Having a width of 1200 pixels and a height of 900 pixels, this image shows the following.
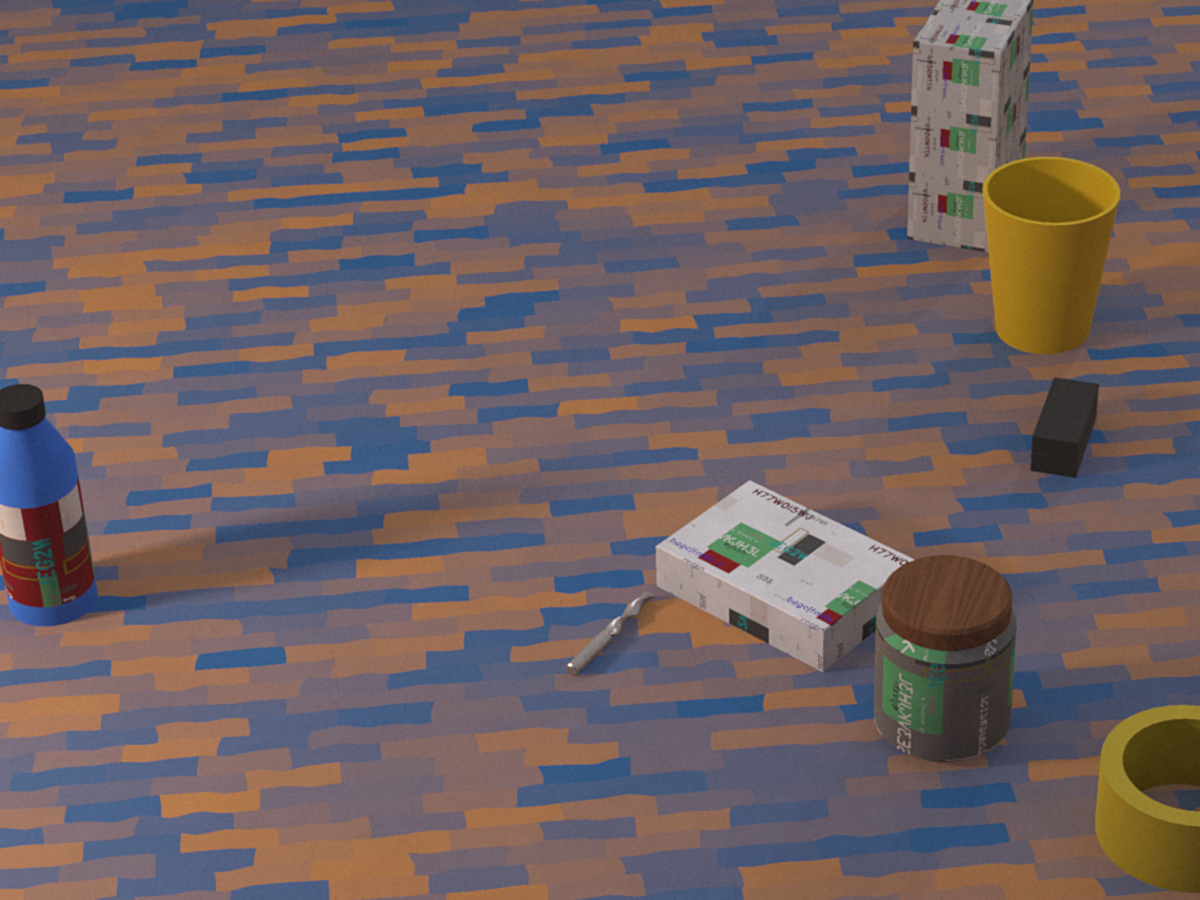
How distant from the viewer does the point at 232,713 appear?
1722mm

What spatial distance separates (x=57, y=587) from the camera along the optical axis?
1.781 m

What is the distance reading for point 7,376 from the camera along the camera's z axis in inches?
79.82

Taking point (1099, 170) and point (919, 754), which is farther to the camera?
point (1099, 170)

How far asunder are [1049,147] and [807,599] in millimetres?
633

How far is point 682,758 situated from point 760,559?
0.511 ft

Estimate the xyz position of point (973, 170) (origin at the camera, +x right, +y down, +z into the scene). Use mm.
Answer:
(265, -199, 2083)

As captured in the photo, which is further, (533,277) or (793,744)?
(533,277)

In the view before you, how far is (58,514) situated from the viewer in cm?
175.5

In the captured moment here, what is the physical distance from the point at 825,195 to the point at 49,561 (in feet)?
2.311

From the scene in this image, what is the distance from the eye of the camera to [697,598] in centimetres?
178.5

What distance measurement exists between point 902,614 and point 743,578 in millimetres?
160

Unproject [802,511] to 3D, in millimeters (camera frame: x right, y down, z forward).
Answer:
(125, 38, 1813)

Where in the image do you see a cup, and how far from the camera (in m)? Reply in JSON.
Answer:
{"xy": [1047, 249], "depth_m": 1.945}

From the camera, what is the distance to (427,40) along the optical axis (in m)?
2.422

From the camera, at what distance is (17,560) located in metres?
1.770

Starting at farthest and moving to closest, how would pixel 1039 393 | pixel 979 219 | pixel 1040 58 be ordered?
pixel 1040 58, pixel 979 219, pixel 1039 393

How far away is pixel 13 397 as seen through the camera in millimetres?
1733
